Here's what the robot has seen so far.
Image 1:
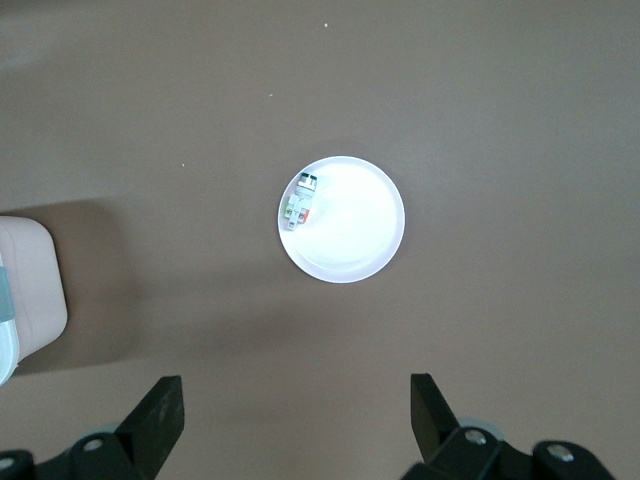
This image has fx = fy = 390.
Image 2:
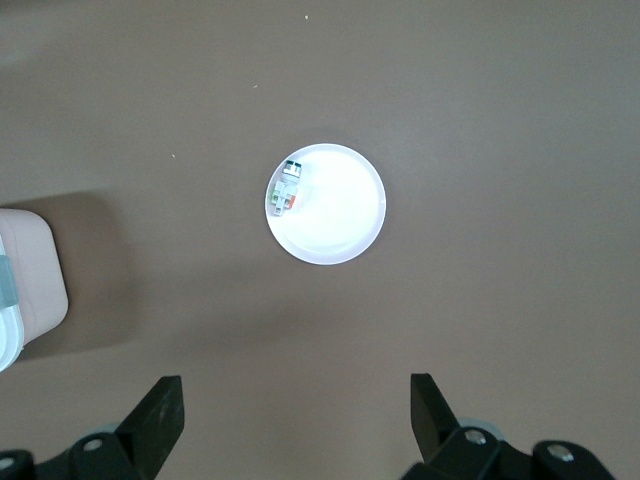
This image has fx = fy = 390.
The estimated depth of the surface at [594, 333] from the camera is 0.62 meters.
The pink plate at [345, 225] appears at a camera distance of 0.61 meters.
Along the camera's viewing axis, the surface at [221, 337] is 0.63 meters out.
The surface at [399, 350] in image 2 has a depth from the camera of 0.63 meters.
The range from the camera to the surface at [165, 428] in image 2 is 0.13 meters.
